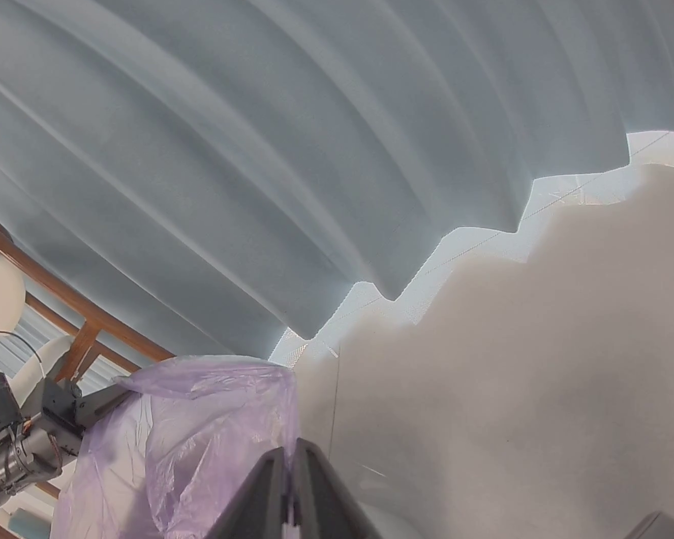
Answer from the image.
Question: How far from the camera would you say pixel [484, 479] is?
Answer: about 7.7 inches

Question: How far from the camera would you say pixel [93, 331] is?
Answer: about 11.4 inches

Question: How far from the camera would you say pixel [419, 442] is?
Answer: about 10.6 inches

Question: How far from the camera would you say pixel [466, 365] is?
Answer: about 11.9 inches

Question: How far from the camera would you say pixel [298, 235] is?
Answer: about 18.1 inches

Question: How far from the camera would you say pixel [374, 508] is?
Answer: about 9.1 inches

